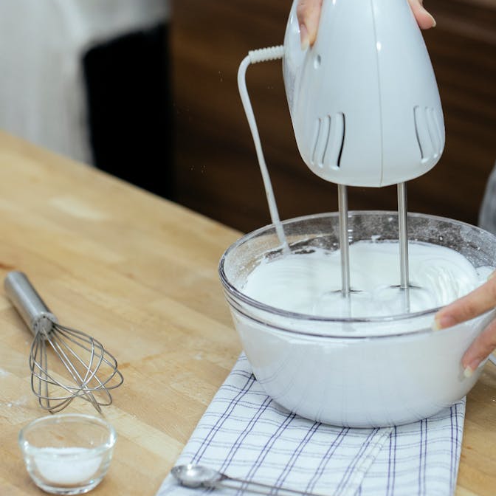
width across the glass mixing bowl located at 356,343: 0.6 feet
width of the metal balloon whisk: 0.2 feet
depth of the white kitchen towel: 4.3 feet
